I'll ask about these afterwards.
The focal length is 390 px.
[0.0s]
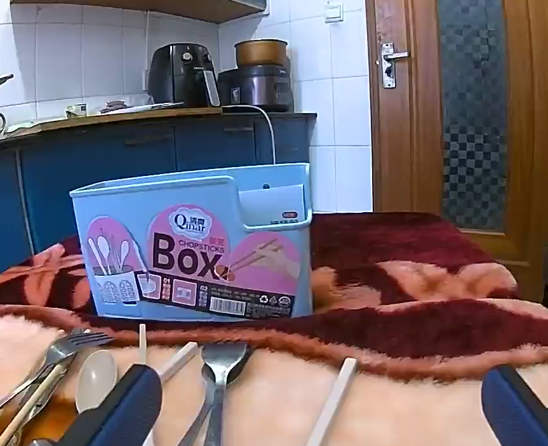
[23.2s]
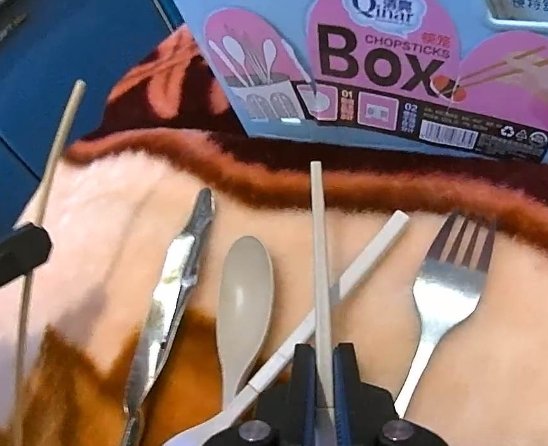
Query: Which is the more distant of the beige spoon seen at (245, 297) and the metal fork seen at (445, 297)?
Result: beige spoon
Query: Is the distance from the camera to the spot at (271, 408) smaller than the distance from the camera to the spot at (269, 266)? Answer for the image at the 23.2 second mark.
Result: Yep
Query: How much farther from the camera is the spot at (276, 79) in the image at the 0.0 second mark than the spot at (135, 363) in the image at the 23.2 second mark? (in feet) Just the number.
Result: 4.5
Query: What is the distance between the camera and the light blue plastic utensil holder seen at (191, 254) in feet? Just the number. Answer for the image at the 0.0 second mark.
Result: 0.9
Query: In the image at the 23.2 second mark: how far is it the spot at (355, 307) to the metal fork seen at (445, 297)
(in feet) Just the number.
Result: 0.1
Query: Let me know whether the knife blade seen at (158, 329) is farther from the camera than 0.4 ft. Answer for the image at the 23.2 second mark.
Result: Yep
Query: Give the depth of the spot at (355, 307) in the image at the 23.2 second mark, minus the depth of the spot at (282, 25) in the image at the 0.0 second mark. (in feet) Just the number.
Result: -4.9
